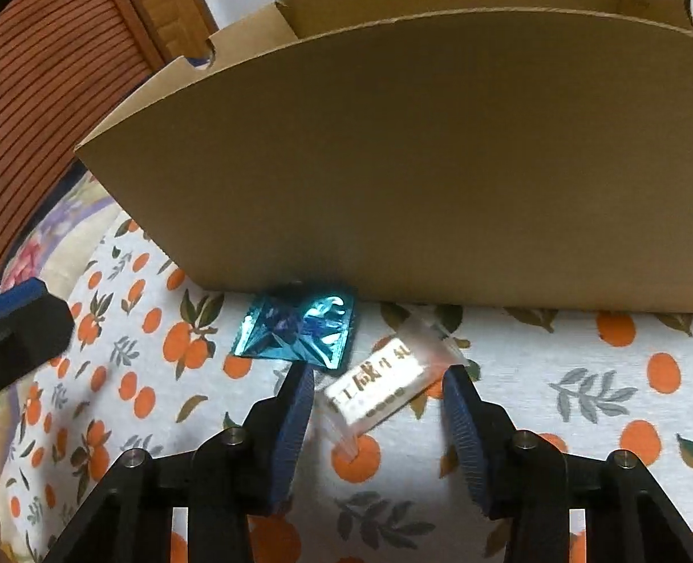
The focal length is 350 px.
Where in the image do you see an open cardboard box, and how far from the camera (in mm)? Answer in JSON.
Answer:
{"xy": [442, 159], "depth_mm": 87}

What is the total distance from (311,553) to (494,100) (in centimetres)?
16.4

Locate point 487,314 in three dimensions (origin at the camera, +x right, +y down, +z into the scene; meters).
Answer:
(0.063, 0.015, 0.147)

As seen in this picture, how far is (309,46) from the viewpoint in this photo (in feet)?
0.221

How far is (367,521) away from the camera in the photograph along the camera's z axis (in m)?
0.112

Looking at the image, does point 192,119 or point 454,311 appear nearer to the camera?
point 192,119

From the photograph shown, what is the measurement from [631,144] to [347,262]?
0.112 metres

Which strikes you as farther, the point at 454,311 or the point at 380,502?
the point at 454,311

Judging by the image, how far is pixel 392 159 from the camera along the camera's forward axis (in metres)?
0.092

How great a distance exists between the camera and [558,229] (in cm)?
9.5

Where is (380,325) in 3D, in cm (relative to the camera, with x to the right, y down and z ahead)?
(1.6, 2.1, 16.2)

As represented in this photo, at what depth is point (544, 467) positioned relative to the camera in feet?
0.199

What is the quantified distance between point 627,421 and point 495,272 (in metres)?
0.084

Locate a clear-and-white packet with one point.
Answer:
[380,387]

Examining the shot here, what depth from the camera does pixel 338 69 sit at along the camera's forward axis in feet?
0.235

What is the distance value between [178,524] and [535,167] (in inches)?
8.20

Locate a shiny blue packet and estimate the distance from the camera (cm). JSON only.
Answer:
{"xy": [296, 329], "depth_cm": 16.0}

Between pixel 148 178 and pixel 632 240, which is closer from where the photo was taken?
pixel 632 240

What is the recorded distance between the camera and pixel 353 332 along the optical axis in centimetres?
16.5

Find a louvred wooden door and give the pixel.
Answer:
(15, 74)

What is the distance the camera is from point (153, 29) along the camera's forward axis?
2.022 feet
